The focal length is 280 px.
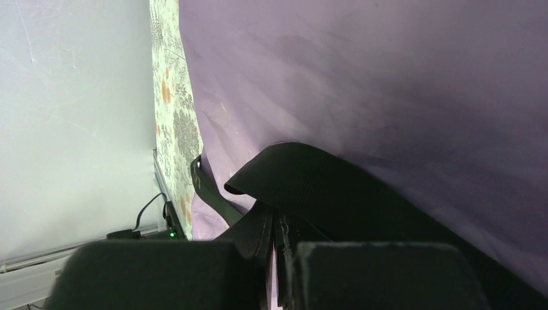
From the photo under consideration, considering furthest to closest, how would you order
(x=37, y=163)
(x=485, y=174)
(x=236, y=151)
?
(x=37, y=163) → (x=236, y=151) → (x=485, y=174)

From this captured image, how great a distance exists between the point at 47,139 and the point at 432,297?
0.800 m

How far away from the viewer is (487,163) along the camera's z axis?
2.77 inches

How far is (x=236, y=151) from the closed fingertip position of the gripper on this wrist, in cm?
3.1

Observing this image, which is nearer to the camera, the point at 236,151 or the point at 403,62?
the point at 403,62

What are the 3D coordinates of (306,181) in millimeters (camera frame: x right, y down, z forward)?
(11, 8, 100)

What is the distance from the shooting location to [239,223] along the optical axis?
0.093 meters

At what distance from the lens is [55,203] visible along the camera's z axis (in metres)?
0.705

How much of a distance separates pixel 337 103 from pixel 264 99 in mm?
37

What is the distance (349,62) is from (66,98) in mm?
709

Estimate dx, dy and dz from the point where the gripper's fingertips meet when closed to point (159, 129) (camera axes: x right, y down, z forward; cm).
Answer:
(-26.9, -8.5, 49.2)

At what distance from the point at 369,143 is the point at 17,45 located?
0.701 m

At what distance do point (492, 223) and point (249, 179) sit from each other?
7.7 cm

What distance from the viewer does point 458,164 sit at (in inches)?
2.98

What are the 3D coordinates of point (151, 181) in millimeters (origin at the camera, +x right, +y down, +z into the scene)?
(-366, 67, 813)

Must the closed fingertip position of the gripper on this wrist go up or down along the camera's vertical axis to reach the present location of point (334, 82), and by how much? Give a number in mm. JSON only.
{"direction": "up", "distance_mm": 45}

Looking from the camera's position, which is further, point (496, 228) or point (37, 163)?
point (37, 163)

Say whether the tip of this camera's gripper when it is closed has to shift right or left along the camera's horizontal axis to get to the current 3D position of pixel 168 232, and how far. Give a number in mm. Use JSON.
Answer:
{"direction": "left", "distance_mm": 223}

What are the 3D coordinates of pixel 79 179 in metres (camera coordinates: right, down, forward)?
(-0.502, 0.053, 0.705)

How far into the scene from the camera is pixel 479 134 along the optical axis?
0.070 m

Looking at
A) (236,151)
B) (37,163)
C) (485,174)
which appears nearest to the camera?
(485,174)

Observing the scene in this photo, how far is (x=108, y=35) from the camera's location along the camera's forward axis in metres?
0.580

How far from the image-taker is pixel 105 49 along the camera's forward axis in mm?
590

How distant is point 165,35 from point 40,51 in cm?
28.7

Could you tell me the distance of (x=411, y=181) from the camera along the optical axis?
0.284 feet

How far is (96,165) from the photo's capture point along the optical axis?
0.707 metres

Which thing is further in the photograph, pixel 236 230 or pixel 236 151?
pixel 236 151
